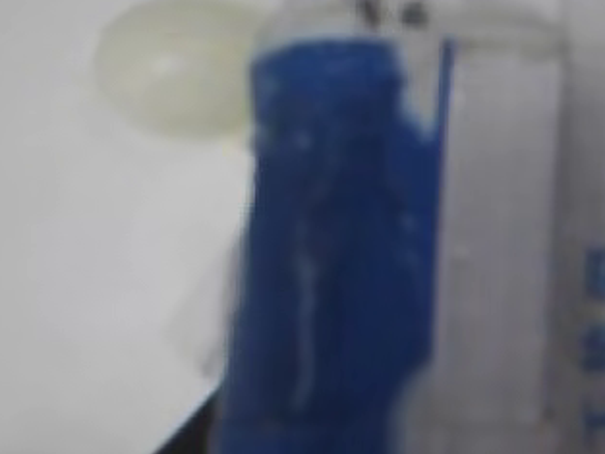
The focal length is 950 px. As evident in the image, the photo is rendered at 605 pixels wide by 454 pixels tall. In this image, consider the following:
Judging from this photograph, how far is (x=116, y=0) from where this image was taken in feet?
1.162

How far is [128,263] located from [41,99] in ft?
0.222

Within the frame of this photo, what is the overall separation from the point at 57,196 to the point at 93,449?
0.089m

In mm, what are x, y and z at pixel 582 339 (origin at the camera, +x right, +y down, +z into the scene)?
(23, 9, 78)

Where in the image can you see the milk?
[457, 362]

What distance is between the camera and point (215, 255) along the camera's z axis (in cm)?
34.5

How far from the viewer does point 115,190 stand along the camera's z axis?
34.9cm

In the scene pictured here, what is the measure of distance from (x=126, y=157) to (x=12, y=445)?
105 millimetres

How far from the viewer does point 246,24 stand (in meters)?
0.322

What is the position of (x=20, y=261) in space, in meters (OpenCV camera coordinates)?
(-0.098, 0.012, 0.350)

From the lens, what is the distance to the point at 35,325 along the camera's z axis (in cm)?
34.8

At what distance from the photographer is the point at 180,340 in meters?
0.344

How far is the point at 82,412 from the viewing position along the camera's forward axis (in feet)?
1.132

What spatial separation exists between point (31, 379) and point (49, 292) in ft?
0.098

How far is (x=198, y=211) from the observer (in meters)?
0.347
